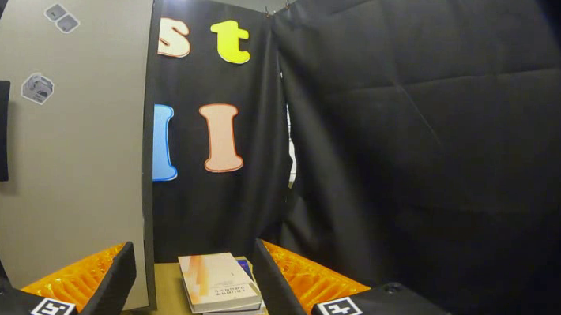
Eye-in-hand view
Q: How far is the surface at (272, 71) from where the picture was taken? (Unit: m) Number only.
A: 1.133
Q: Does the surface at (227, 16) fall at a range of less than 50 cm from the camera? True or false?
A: False.
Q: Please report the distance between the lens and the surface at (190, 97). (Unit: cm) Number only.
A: 89.1
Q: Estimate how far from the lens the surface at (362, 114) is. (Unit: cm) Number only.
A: 83.1
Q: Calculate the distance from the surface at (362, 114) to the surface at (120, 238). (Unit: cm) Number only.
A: 79.8
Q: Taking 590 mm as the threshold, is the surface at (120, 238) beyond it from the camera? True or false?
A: False.
